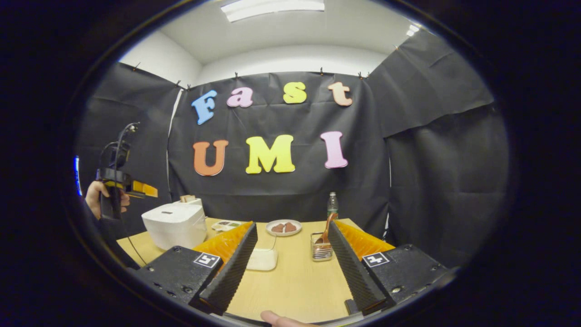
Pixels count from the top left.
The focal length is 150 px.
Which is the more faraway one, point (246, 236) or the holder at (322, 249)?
the holder at (322, 249)
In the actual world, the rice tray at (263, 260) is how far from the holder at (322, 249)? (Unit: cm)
approximately 22 centimeters
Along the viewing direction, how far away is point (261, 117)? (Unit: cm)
approximately 105 centimeters
